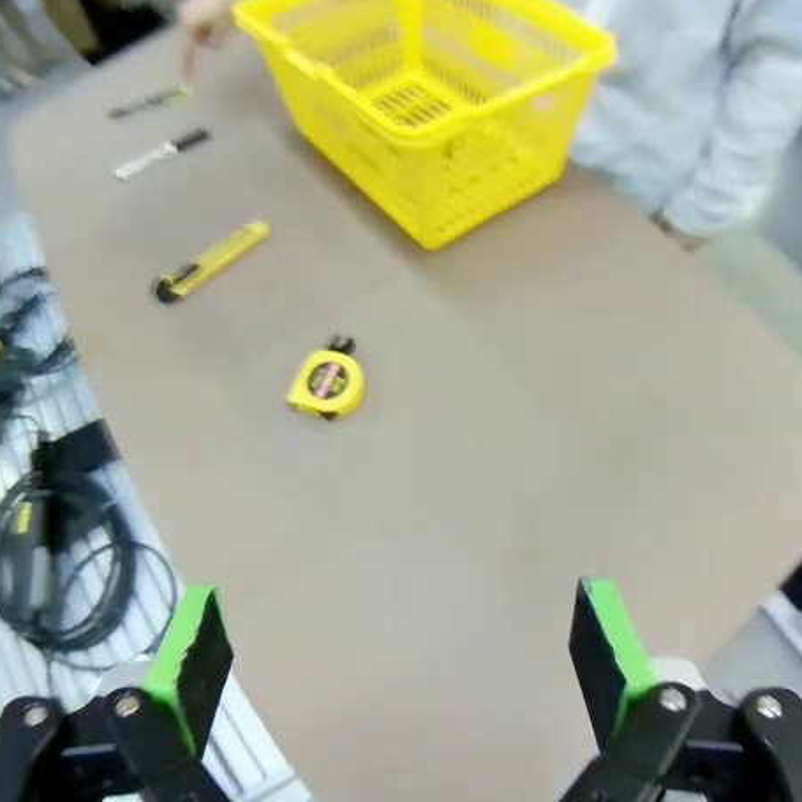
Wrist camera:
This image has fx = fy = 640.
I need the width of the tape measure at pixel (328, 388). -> roughly 6.8cm
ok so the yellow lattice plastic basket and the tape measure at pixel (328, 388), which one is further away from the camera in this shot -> the yellow lattice plastic basket
